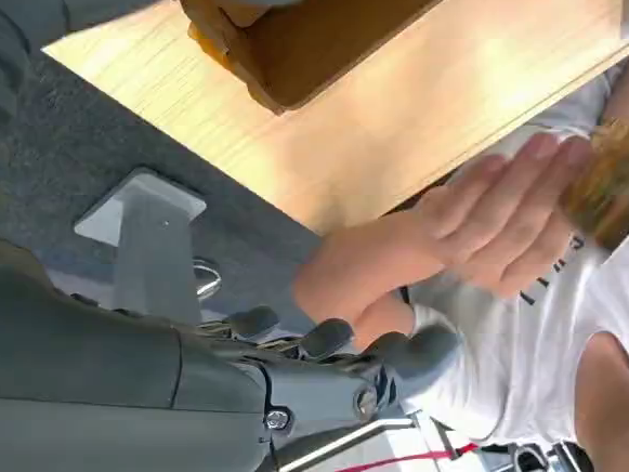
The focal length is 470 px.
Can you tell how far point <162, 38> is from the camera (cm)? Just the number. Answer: 29.4
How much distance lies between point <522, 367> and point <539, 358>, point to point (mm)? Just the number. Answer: 28
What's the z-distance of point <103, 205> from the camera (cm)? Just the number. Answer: 136.8
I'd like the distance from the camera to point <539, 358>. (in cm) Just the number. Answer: 63.3
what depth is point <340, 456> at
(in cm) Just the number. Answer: 475.7
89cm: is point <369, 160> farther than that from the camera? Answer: nope
